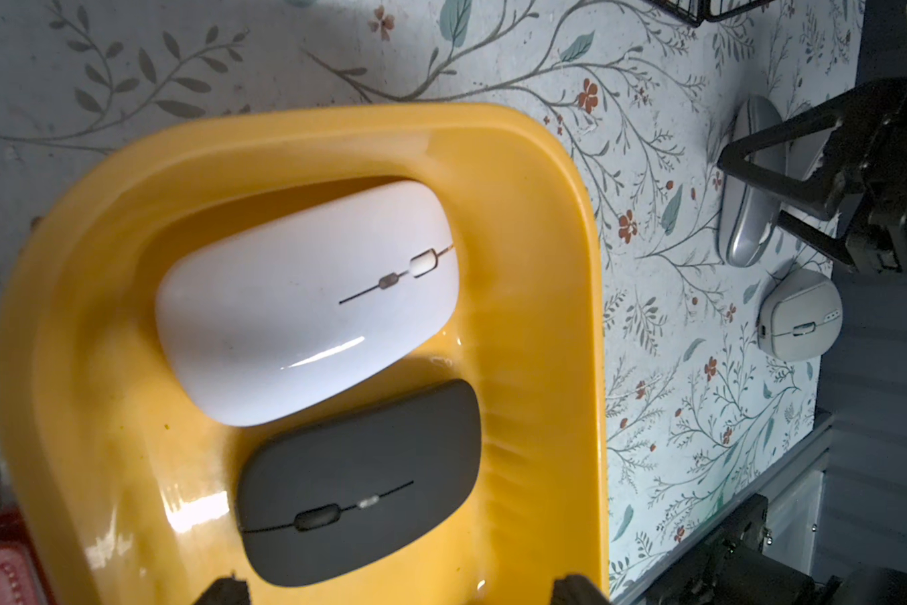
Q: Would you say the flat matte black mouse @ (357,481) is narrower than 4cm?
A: No.
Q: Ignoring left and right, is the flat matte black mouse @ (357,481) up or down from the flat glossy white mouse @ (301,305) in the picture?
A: down
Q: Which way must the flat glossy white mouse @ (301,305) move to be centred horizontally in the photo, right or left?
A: right
